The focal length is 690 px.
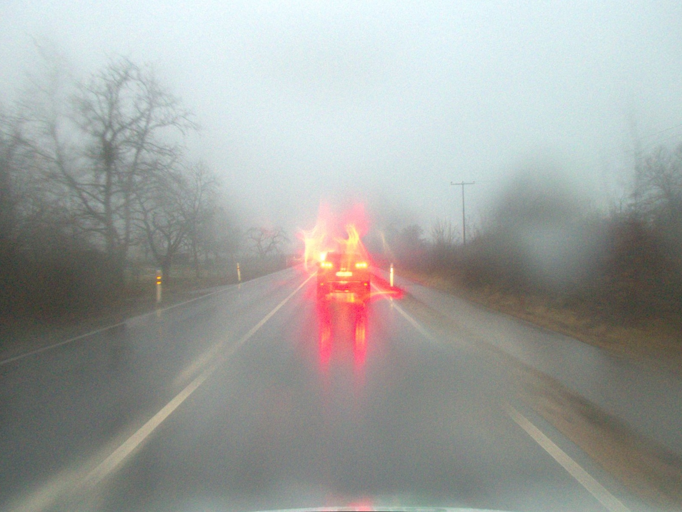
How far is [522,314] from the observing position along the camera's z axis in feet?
65.2

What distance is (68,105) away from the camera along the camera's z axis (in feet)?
89.6

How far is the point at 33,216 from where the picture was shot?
19.1 metres

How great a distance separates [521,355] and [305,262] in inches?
434

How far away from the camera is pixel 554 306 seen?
19604 millimetres

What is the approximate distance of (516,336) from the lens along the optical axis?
14.0 meters

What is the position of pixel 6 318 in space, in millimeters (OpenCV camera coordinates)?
(-8522, 1506, 17760)

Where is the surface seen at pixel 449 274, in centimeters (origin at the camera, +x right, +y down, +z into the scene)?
(636, 105, 4037)

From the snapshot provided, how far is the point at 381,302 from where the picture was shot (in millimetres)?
21329

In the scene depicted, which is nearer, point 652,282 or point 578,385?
point 578,385

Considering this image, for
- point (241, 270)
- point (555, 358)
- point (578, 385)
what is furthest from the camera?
point (241, 270)

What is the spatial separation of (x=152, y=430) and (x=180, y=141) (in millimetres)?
22738

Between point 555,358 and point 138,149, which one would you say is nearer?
point 555,358

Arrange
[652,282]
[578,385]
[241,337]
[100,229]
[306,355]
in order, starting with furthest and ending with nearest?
1. [100,229]
2. [652,282]
3. [241,337]
4. [306,355]
5. [578,385]

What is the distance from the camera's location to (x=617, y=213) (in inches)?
652

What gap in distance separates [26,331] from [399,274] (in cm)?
1724

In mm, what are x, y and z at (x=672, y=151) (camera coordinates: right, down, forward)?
(7503, -2253, 15379)

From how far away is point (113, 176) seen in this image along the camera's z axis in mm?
29124

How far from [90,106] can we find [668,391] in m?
27.2

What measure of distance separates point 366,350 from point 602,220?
8153mm

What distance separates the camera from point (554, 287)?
22.7 metres

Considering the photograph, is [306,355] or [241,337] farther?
[241,337]

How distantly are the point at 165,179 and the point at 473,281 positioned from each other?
574 inches
